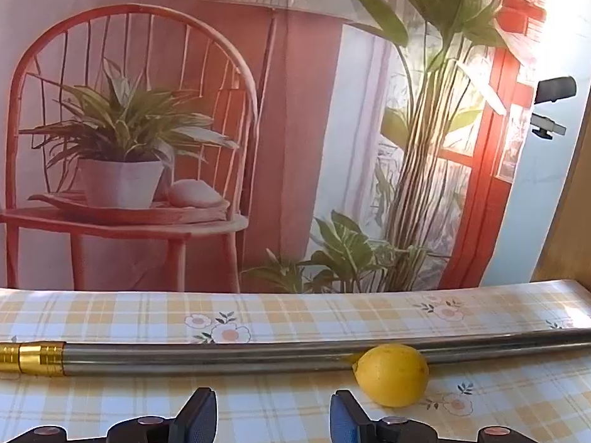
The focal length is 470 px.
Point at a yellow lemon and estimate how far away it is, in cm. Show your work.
Pixel: (392, 374)
Endpoints: (366, 393), (422, 355)
Size in the image = √((422 − 366)² + (393 − 355)²) = 68 px
True size ≈ 5.7 cm
Depth = focal length × true size / size in the image = 470 × 5.7 / 68 = 39.4 cm
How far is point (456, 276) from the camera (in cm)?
89.4
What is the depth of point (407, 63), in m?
0.681
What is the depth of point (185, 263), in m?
0.824
